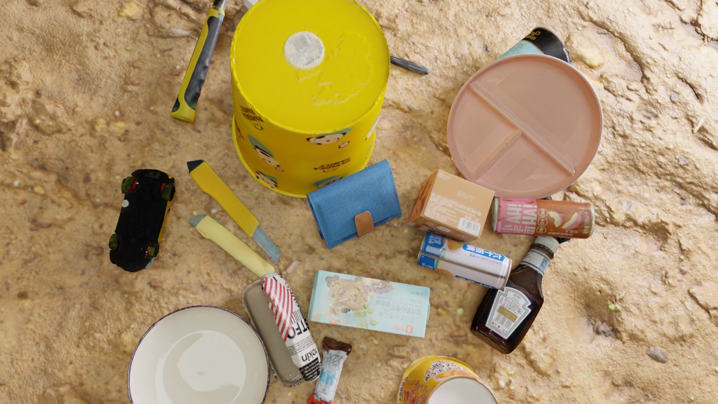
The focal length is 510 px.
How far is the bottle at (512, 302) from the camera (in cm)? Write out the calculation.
Opposite edges: (555, 237), (488, 344)
True size ≈ 19.7 cm
Apparent size = √((555 - 488)² + (344 - 237)²) = 126 px
Depth = focal length · true size / apparent size = 510 · 19.7 / 126 = 79.7 cm
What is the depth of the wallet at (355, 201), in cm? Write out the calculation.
Opposite edges: (315, 222), (396, 186)
True size ≈ 13.2 cm
Apparent size = √((396 - 315)² + (222 - 186)²) = 89 px
Depth = focal length · true size / apparent size = 510 · 13.2 / 89 = 75.6 cm
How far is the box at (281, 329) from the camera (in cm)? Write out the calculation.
Opposite edges: (264, 274), (312, 381)
True size ≈ 16.8 cm
Apparent size = √((312 - 264)² + (381 - 274)²) = 117 px
Depth = focal length · true size / apparent size = 510 · 16.8 / 117 = 73.2 cm
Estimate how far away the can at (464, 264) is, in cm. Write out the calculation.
Opposite edges: (420, 247), (509, 275)
True size ≈ 14.1 cm
Apparent size = √((509 - 420)² + (275 - 247)²) = 93 px
Depth = focal length · true size / apparent size = 510 · 14.1 / 93 = 77.3 cm
